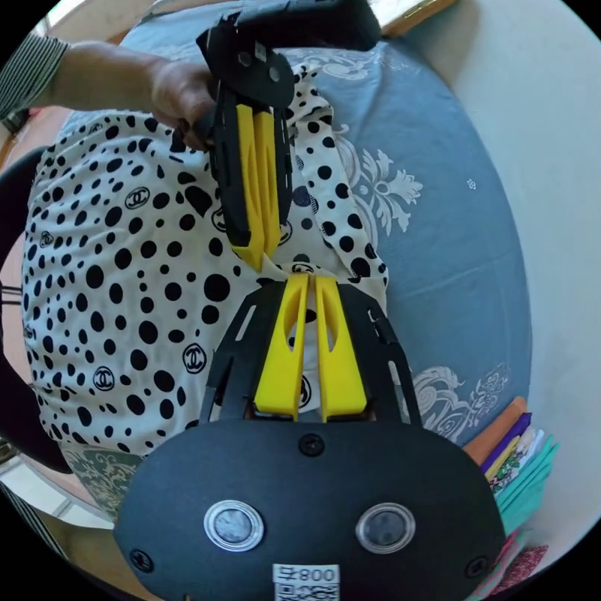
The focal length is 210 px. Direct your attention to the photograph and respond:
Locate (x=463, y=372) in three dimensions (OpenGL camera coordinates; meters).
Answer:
(0.278, -0.131, -0.287)

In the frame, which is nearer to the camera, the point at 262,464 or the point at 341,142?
the point at 262,464

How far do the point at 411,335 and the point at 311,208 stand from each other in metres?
0.227

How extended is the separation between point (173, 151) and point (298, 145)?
0.192 m

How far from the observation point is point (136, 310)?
22.5 cm

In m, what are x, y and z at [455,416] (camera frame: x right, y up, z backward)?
(0.275, -0.217, -0.287)

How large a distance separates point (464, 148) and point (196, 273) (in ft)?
1.895

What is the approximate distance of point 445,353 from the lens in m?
0.282

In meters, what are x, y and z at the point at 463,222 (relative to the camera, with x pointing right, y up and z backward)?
(0.292, 0.135, -0.290)

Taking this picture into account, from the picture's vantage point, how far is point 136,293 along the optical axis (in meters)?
0.225

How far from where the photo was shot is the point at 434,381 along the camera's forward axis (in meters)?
0.280

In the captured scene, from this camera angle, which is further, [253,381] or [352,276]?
[352,276]

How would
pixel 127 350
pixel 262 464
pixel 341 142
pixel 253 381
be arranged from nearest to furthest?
1. pixel 262 464
2. pixel 253 381
3. pixel 127 350
4. pixel 341 142

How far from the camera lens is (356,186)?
0.270 metres

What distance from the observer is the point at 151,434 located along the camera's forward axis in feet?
0.684

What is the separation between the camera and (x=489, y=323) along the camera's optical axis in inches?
11.61

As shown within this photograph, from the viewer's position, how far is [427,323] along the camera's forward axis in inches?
10.99

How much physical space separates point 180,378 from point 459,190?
54.7 cm

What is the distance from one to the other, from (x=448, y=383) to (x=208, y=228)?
1.406 feet

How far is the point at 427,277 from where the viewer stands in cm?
28.0

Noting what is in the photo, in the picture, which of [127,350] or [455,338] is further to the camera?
[455,338]

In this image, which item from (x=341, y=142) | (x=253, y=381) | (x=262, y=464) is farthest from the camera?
(x=341, y=142)

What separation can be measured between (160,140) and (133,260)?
0.199 meters
